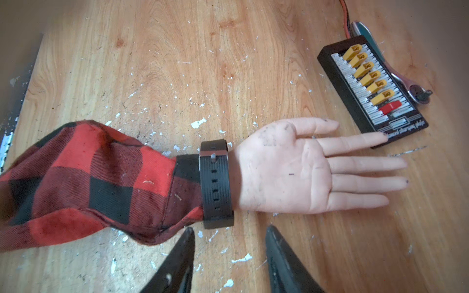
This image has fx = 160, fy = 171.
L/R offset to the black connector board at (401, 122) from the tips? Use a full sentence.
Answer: The horizontal offset in the image from the tool tip to the black connector board is 207 millimeters to the right.
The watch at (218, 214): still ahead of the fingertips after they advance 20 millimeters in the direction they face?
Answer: Yes.
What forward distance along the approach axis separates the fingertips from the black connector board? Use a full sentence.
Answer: Depth-wise, along the approach, the black connector board lies in front of the fingers by 127 millimeters.
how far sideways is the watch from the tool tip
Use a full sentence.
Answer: Centering the tool tip on the watch calls for a sideways translation of 9 millimeters to the left.
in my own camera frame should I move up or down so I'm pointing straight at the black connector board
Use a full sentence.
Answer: To point straight at the black connector board, the robot's hand shifts in its camera picture up.
